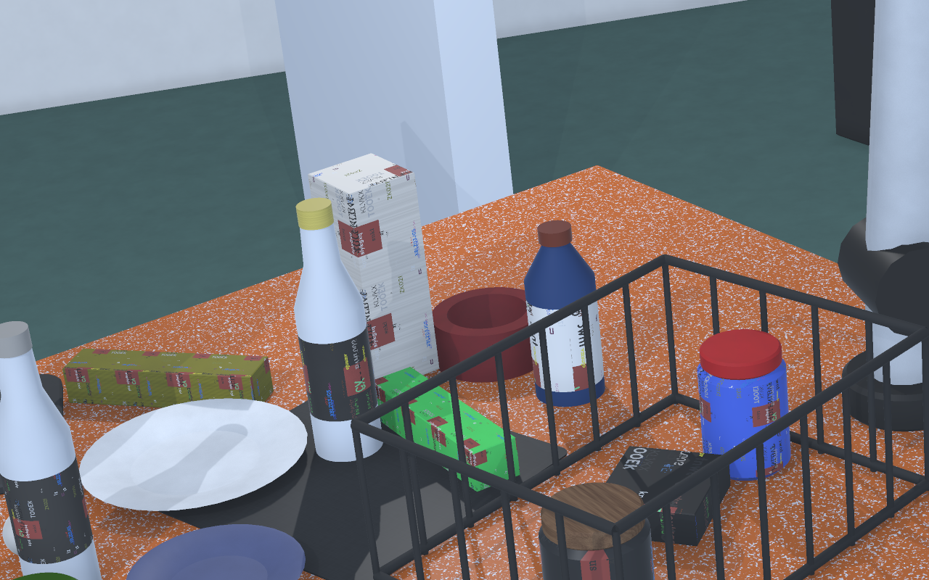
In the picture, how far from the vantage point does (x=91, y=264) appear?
4.068 meters

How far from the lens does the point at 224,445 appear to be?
1.892 meters

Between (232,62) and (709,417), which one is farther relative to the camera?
(232,62)

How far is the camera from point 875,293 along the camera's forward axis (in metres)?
1.738

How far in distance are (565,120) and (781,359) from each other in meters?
2.824

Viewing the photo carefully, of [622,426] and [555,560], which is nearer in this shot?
[555,560]

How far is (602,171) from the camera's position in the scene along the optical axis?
2.415 metres

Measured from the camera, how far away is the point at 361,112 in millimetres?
3740

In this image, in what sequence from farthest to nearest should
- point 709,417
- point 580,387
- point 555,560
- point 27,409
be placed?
point 580,387 > point 709,417 > point 27,409 > point 555,560

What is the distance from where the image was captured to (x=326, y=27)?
3751 mm

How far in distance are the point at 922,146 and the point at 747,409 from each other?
0.255 m

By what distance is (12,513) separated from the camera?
166.0 cm

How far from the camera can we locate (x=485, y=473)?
1.506 metres

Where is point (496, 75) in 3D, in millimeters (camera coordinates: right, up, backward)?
(54, 357, -3513)

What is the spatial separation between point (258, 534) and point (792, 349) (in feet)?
1.783

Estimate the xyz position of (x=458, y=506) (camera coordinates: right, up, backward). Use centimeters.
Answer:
(-0.4, -15.8, -154.4)

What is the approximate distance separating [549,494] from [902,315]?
0.327 meters
